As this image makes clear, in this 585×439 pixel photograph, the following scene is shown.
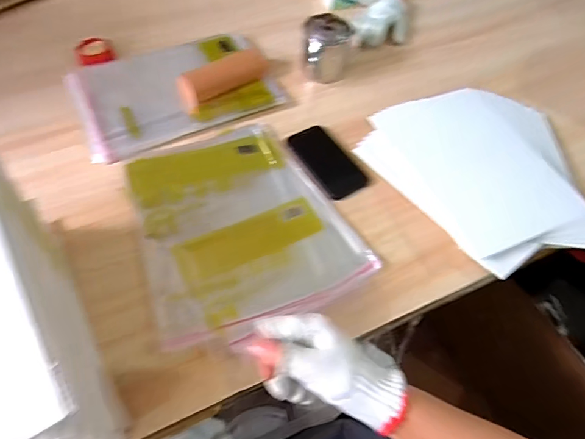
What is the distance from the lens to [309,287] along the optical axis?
574 millimetres

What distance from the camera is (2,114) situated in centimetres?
91.3

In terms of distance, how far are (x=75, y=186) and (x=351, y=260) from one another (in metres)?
0.425

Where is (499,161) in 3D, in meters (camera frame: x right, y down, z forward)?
(0.329, -0.092, 0.669)

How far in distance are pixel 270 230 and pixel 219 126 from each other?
9.14 inches

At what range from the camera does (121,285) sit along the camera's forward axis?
0.553m

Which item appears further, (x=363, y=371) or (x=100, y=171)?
(x=100, y=171)

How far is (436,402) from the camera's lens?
35.3cm

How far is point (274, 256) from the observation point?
0.598 metres

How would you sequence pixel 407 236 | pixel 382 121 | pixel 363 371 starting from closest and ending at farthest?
pixel 363 371 < pixel 407 236 < pixel 382 121

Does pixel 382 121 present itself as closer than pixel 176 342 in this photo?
No

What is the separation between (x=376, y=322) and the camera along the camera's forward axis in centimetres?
57.0

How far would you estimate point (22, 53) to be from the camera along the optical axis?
2.991ft

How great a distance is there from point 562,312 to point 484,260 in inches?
44.91

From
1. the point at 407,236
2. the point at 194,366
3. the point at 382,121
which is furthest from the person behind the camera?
the point at 382,121

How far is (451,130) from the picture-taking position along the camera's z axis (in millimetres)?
688

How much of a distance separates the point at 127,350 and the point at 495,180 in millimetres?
594

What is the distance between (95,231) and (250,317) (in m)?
0.255

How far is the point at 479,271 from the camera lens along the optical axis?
1.929 feet

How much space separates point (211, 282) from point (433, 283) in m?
0.310

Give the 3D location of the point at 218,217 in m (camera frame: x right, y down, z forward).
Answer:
(-0.111, -0.003, 0.628)

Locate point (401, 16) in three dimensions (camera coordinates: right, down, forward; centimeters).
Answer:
(22.5, -41.6, 86.4)

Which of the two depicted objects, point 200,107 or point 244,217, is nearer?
point 244,217
